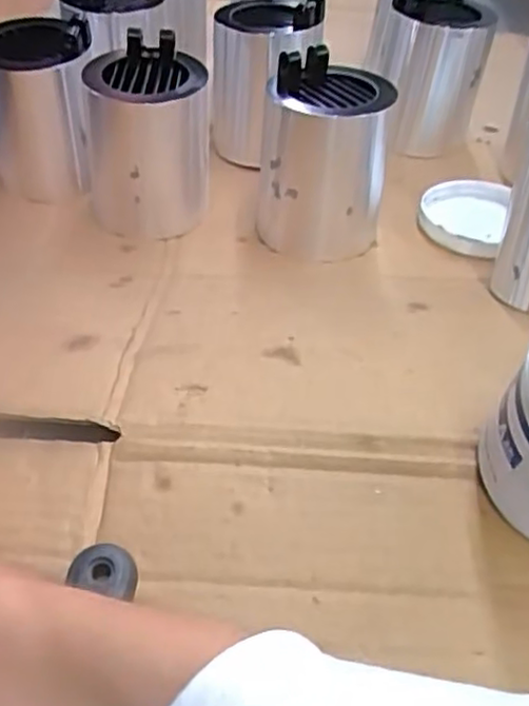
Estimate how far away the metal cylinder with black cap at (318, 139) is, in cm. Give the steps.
Opposite edges: (324, 45), (292, 256)
True size ≈ 15.1 cm
Apparent size = √((324 − 292)² + (256 − 45)²) = 213 px
Focal length ≈ 710 px
Distance from the camera = focal length × true size / apparent size = 710 × 15.1 / 213 = 50.3 cm
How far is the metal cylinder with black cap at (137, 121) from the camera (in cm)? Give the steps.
Opposite edges: (137, 28), (141, 238)
True size ≈ 15.3 cm
Apparent size = √((141 − 137)² + (238 − 28)²) = 210 px
Distance from the camera = focal length × true size / apparent size = 710 × 15.3 / 210 = 51.7 cm
